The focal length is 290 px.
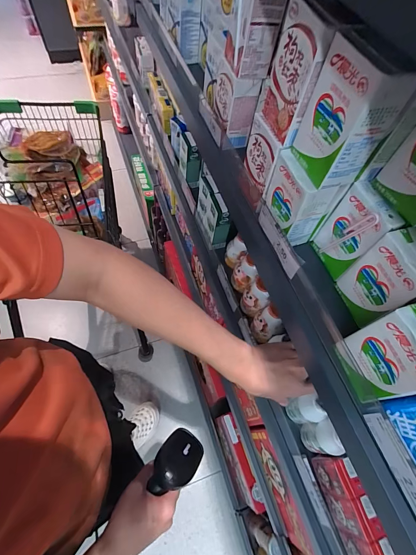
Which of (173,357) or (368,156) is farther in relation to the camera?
(173,357)

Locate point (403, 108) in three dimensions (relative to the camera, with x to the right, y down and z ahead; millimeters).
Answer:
(156, -135, 230)

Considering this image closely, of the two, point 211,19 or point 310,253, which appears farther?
point 211,19

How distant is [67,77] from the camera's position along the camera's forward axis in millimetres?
2248

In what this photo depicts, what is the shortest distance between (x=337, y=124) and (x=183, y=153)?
53.2 centimetres

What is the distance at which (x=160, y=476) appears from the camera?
40.9 cm

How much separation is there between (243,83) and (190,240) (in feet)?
2.14

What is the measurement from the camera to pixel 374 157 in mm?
275

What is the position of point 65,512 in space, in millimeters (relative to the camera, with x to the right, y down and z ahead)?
(-160, 264, 318)

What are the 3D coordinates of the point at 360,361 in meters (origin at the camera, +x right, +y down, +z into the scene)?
(0.153, 0.085, 0.286)

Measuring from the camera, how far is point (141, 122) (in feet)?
4.05

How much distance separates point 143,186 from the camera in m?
1.40

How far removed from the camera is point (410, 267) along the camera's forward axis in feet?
0.86

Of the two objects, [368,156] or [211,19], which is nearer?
[368,156]

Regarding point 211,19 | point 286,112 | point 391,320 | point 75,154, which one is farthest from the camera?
point 75,154

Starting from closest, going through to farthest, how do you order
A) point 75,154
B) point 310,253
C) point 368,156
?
point 368,156 < point 310,253 < point 75,154

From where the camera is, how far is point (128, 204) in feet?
6.30

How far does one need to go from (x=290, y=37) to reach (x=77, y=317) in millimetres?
1390

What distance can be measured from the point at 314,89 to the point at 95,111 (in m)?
1.01

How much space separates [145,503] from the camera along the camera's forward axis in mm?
378

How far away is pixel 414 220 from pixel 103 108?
2.26 meters

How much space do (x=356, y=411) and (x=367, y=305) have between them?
11.3 centimetres

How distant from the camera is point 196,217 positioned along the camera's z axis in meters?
0.72
